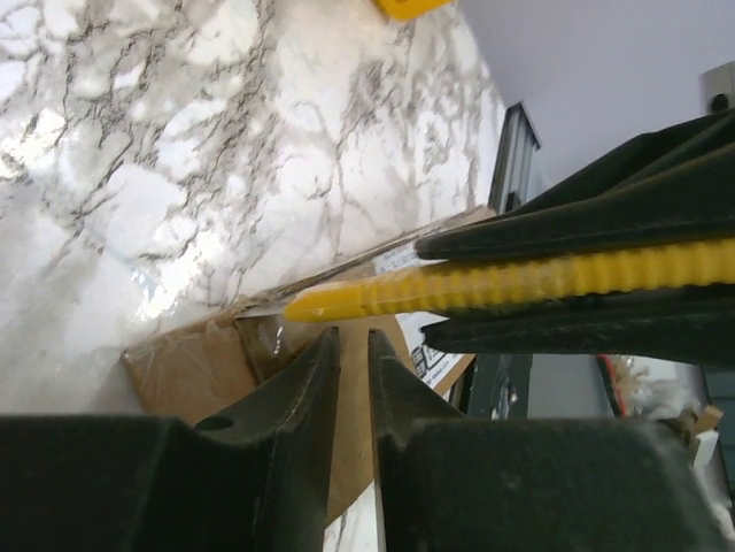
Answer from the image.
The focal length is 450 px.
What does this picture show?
It shows dark gripper fingers around a yellow ribbed tool whose tip is at the edge of a taped cardboard box on a marbled surface.
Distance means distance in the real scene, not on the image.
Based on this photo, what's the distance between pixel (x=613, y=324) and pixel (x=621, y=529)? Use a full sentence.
The distance of pixel (x=613, y=324) from pixel (x=621, y=529) is about 6.3 cm.
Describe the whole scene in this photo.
Black gripper fingers reach in from the right, with a ribbed yellow tool between them touching the edge of a taped brown cardboard box. The box rests on a white and grey marbled surface, and dark jaws fill the bottom of the view. Some blurry clutter is visible at the lower right.
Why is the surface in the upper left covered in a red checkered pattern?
It isn't red checkered; it has a white and grey marbled pattern.
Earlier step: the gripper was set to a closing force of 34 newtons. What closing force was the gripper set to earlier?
The gripper was set to a closing force of 34 newtons.
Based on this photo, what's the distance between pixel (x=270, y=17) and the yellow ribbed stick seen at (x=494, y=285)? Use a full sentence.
A string stretched from pixel (x=270, y=17) to the yellow ribbed stick seen at (x=494, y=285) would measure 26.0 cm.
